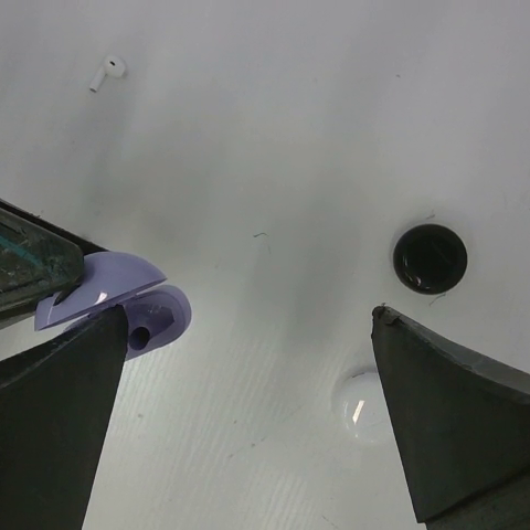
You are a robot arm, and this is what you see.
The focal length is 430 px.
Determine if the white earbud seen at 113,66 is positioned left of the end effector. Yep
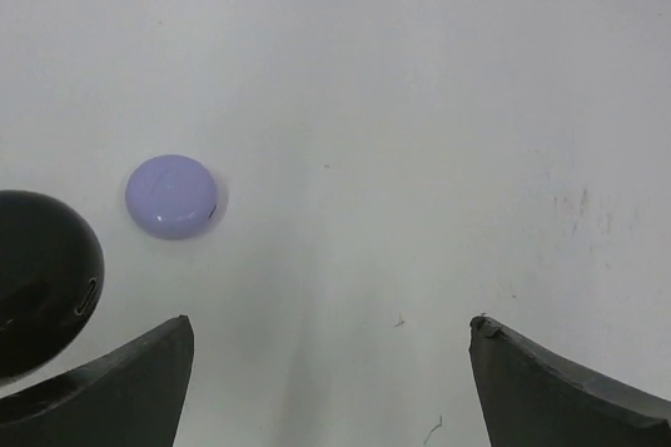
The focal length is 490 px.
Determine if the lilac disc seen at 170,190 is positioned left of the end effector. Yep
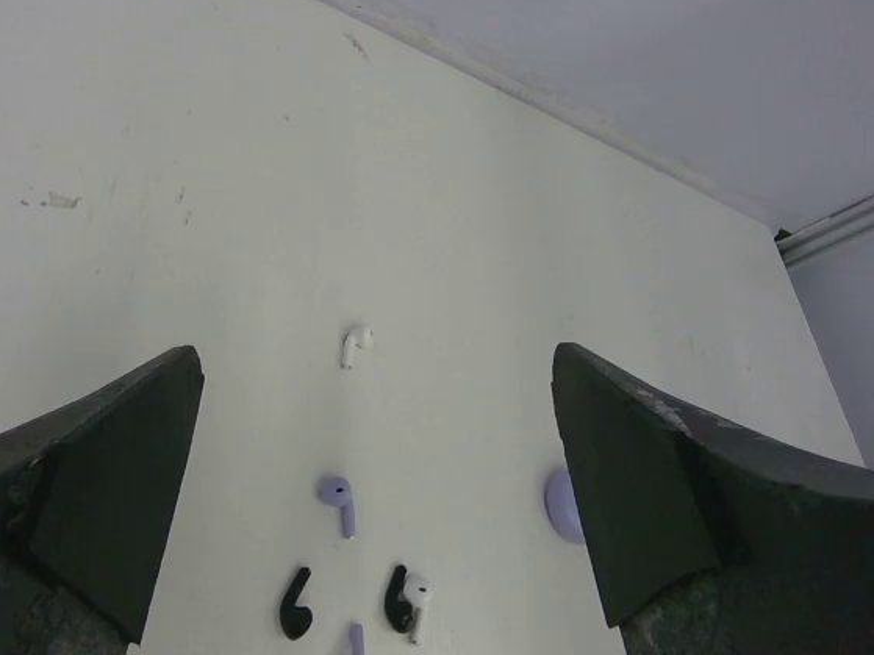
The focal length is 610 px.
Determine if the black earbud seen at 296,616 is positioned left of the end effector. Yep
